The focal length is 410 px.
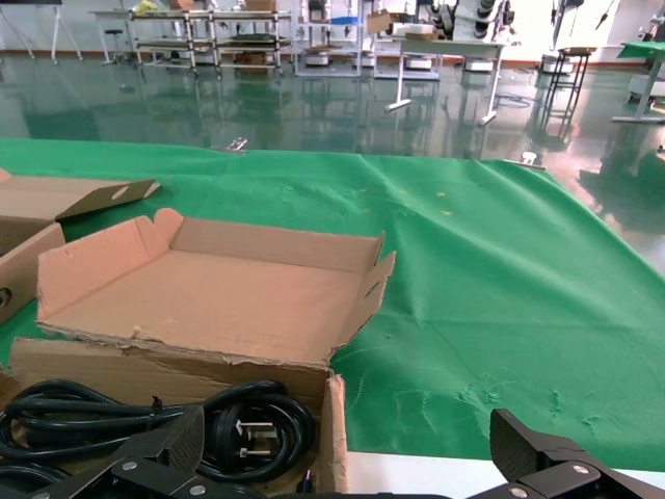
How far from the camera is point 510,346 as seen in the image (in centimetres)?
33.2

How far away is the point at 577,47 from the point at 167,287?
396.4 centimetres

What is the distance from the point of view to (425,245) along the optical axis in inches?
18.16

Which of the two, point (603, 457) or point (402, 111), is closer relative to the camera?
point (603, 457)

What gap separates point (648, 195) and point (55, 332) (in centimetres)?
266.3

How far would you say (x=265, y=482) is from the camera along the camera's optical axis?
0.747 ft

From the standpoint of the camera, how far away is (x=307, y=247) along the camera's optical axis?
43.7 cm

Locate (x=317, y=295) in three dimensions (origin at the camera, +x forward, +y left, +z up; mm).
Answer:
(365, 15, -40)

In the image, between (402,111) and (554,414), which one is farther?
(402,111)

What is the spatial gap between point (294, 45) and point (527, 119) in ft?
9.115

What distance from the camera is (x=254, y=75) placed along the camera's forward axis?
4.701m

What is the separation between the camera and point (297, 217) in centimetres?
52.3

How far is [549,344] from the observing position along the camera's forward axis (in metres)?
0.334

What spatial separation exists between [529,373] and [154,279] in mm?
335

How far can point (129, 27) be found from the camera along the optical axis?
508.1 centimetres

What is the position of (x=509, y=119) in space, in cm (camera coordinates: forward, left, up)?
(326.7, -141.3, 106.9)

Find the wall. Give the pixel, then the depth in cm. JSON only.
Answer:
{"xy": [335, 438], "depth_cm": 19.9}

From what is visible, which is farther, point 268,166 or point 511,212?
point 268,166
